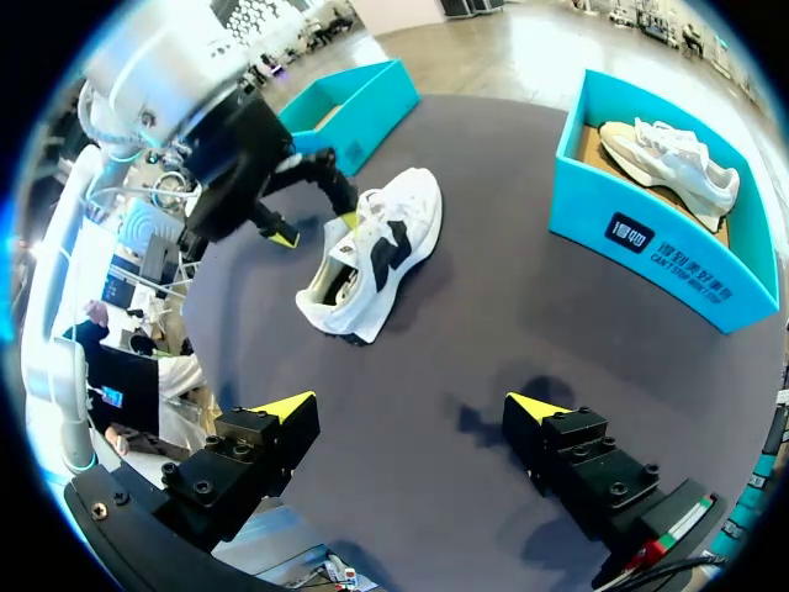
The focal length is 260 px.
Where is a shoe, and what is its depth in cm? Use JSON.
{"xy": [347, 301], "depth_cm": 30.9}
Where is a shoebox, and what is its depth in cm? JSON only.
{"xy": [612, 228], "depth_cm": 22.9}
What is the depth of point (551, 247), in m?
0.316
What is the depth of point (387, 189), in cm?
34.6
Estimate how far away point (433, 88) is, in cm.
175.3
